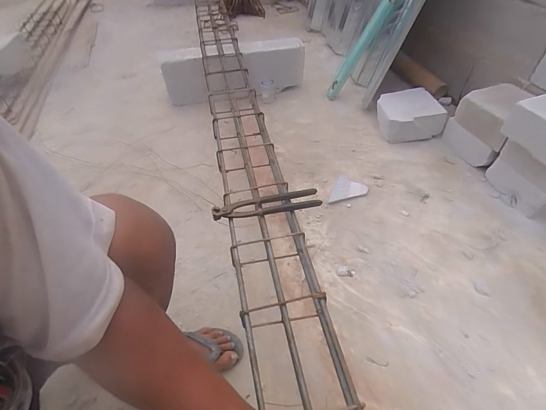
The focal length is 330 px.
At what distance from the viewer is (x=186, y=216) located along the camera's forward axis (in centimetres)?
105.8

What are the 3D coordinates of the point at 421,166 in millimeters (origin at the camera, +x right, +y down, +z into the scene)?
(560, -146, 1227)

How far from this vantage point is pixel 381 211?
3.545 ft

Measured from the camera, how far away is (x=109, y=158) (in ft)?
4.26

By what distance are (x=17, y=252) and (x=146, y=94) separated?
1.84 meters

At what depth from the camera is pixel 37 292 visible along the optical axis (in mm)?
242

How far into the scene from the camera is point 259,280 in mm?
891

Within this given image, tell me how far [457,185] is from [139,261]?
1.10m

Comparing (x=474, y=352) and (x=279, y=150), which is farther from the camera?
(x=279, y=150)

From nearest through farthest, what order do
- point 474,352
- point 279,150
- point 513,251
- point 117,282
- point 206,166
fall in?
point 117,282 < point 474,352 < point 513,251 < point 206,166 < point 279,150

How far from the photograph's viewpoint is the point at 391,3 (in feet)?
4.45

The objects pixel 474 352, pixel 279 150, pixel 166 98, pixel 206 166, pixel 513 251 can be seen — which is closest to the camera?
pixel 474 352

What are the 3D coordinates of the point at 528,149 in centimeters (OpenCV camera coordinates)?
(76.0, -16.6, 96.8)

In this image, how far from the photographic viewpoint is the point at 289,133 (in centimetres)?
144.8

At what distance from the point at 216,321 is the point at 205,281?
129 millimetres

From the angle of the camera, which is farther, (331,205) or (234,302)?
(331,205)

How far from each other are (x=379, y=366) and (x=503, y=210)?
2.243ft

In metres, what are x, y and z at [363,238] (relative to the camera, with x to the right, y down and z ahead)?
(0.278, 0.101, 0.997)

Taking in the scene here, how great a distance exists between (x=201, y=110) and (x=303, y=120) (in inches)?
21.13

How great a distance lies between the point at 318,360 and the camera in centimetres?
75.4

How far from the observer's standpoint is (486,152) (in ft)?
3.78

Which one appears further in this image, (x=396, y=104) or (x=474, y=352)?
(x=396, y=104)

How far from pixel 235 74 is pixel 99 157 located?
24.83 inches
